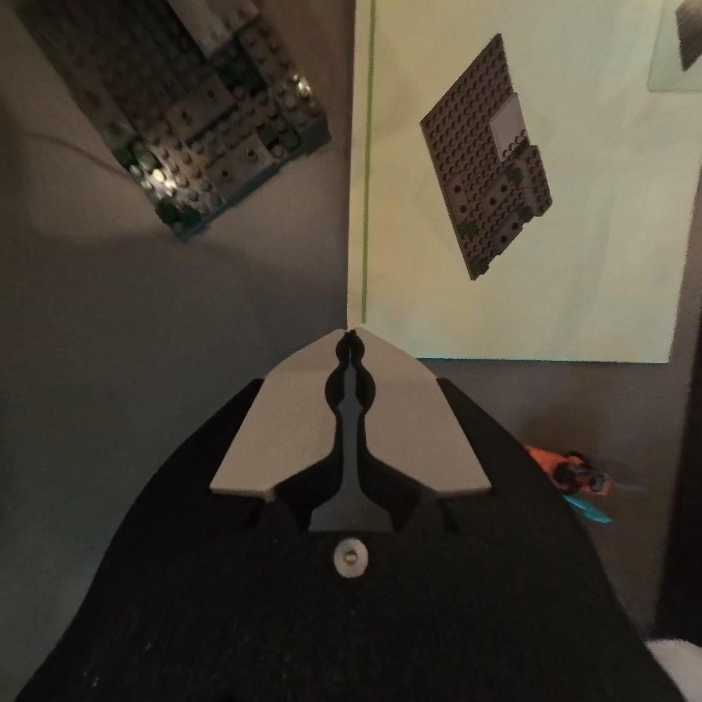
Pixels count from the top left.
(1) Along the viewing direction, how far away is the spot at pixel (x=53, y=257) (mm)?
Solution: 159 mm
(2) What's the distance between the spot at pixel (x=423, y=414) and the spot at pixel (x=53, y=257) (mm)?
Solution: 208 mm
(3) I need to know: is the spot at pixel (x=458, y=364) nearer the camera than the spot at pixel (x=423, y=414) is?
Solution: nope
